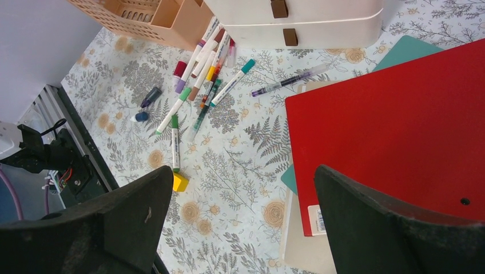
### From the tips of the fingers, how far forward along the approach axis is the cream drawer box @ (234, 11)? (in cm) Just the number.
33.4

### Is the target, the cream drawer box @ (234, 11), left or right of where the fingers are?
left

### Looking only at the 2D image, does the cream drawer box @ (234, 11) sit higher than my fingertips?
yes

